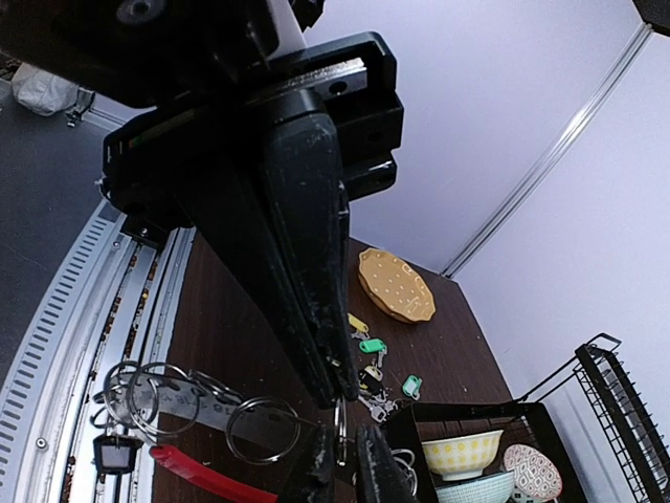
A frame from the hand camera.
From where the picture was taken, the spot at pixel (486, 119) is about 73 centimeters away.
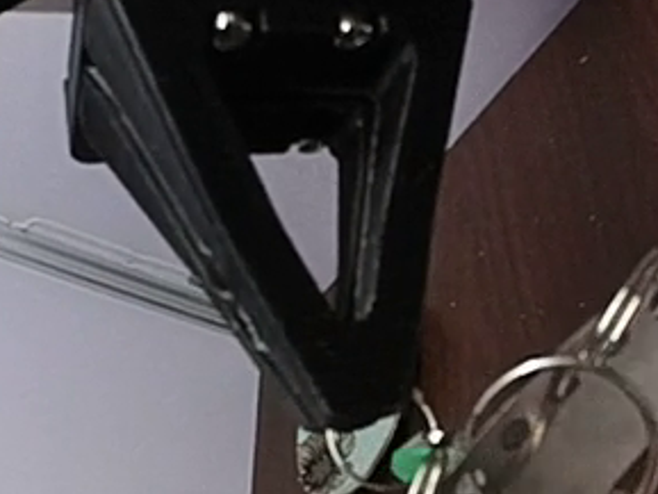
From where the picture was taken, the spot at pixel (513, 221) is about 58 centimeters away.
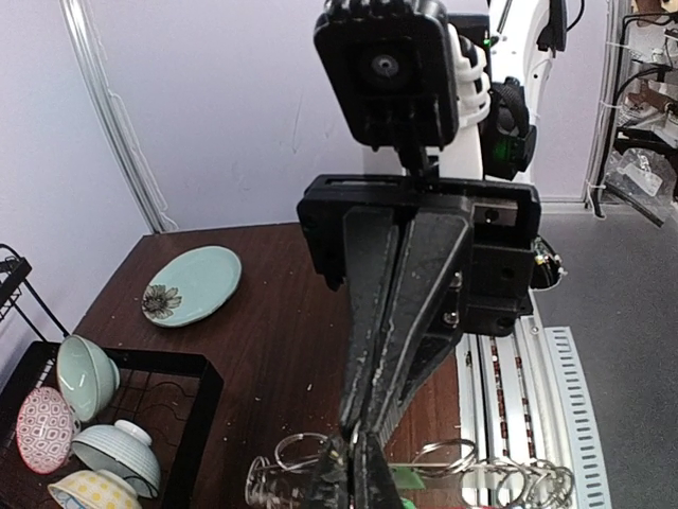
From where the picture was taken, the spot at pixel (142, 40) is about 54 centimeters away.
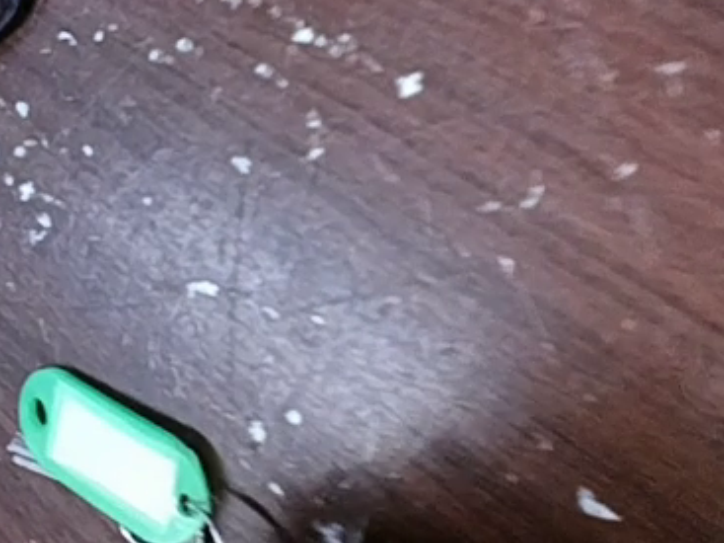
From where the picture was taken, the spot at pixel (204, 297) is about 11 centimeters away.
